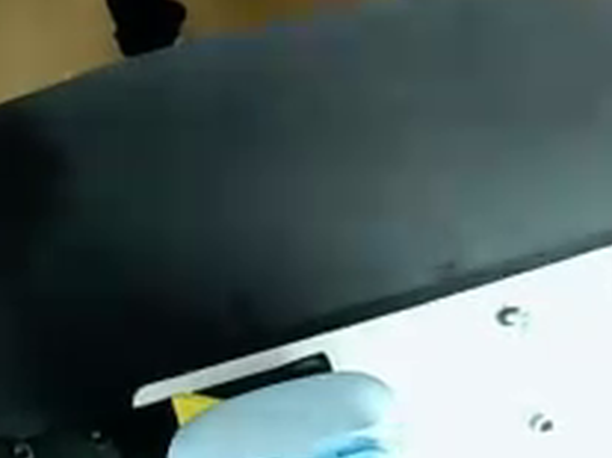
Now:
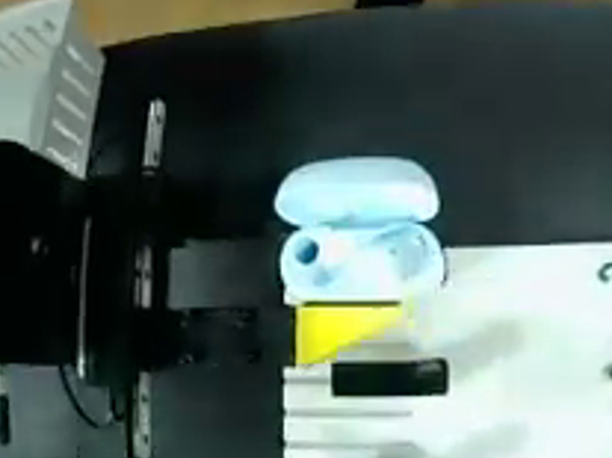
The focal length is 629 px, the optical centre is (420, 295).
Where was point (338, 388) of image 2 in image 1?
out of view
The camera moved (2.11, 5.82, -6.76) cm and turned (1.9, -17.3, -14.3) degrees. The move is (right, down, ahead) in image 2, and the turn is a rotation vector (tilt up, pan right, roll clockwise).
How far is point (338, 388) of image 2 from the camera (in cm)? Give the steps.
In image 1: out of view, so can't triangulate
Estimated depth ≈ 35.2 cm
